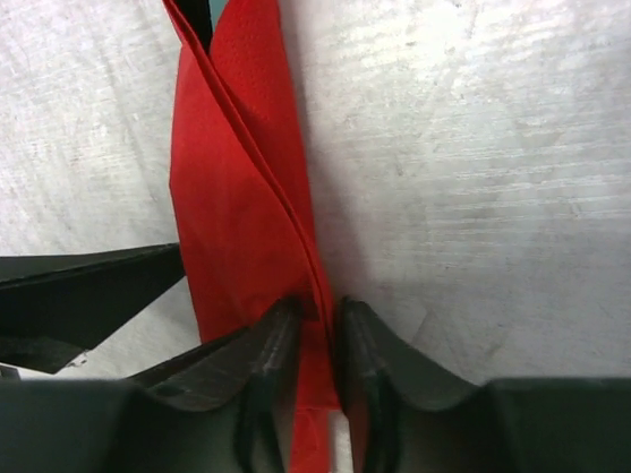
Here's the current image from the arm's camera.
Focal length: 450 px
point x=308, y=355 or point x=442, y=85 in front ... point x=442, y=85
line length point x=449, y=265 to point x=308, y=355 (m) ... 0.055
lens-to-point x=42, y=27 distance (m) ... 0.204
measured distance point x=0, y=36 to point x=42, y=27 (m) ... 0.043
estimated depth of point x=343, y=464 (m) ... 0.181
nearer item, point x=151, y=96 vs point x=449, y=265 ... point x=449, y=265
